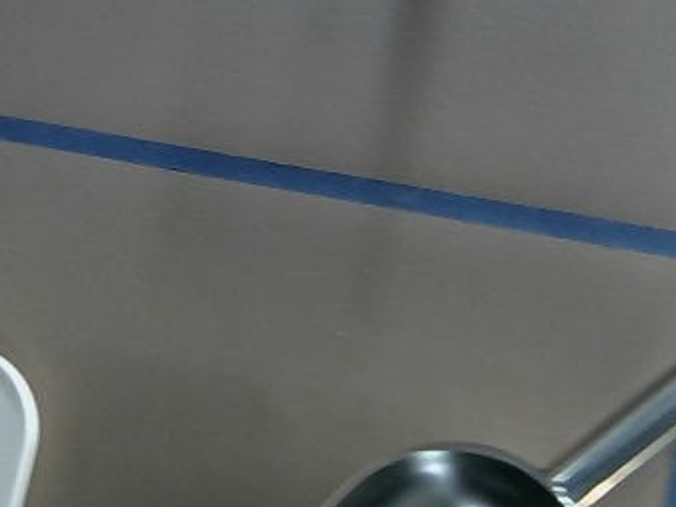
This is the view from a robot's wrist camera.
- From where this photo was taken, how far away is the spot at (574, 219)? A rough figure will do. Say it as you would aloud.
- thirty-six centimetres
- From where this photo was taken, how far away is the spot at (167, 117)? A rough figure will do. Say it as you would aloud.
- thirty-seven centimetres
- From where this photo was taken, how far away is the spot at (141, 77)? A rough figure will do. Say it as you would aloud.
- thirty-seven centimetres
- From where this photo was taken, how far away is the spot at (476, 179)? A rough figure will do. Say it as you would aloud.
- thirty-six centimetres
- From where this photo was taken, how far away is the spot at (550, 483)? A rough figure will do. Say it as you would aloud.
- thirty-one centimetres
- From where this photo was taken, how far away is the spot at (610, 497)? A rough figure will do. Say it as you would aloud.
- thirty-five centimetres
- Range to the spot at (169, 359)? A rough figure will do. Say it as you would aloud.
- thirty-six centimetres
